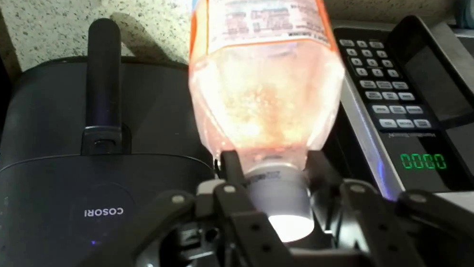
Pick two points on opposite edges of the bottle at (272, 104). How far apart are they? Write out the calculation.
Actual span ≈ 7.2 cm
Edge pixels: (192, 104), (338, 104)
Apparent span = 338 - 192 = 146 px
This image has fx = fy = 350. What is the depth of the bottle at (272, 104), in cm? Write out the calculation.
Depth = focal length * actual span / apparent span = 350 * 7.2 / 146 = 17.3 cm
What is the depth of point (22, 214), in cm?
33.4
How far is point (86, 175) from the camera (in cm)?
35.6
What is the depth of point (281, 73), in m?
0.160
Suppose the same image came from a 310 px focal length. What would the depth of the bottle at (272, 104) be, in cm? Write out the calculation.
Depth = focal length * actual span / apparent span = 310 * 7.2 / 146 = 15.3 cm
